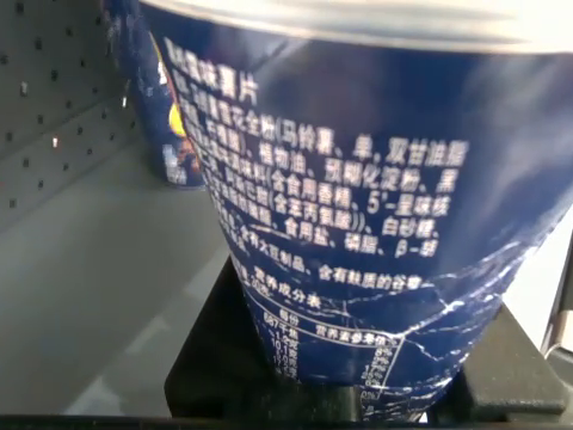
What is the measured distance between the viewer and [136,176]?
0.37 m

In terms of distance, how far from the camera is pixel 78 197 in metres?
0.35

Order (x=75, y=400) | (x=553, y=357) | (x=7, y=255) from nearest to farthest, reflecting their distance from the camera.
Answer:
(x=75, y=400) < (x=7, y=255) < (x=553, y=357)

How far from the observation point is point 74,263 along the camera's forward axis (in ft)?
1.02

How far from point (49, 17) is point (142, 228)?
0.541 feet

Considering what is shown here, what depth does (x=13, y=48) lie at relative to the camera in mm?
272

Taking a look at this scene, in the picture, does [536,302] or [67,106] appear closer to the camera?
[67,106]

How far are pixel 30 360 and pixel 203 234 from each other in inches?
5.74

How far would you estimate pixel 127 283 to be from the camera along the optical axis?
303 millimetres

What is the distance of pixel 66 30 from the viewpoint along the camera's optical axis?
0.29 meters

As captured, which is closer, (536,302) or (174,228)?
(174,228)

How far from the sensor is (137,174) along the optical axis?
36.9 centimetres

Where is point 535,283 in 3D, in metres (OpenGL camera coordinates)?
(0.342, -0.094, -0.509)

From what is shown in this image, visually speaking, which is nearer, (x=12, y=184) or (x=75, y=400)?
(x=75, y=400)

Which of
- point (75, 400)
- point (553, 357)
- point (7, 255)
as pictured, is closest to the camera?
point (75, 400)

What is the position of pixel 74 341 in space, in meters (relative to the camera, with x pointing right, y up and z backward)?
(-0.144, -0.086, -0.273)

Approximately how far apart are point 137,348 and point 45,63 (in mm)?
216

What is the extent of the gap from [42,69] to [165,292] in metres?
0.18

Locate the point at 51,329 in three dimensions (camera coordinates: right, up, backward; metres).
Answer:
(-0.162, -0.079, -0.277)

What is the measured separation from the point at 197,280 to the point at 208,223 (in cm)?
5.6

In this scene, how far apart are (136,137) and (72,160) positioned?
6.7 centimetres

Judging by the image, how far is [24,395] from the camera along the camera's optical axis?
0.25 meters

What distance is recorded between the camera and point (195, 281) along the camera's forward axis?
306 millimetres
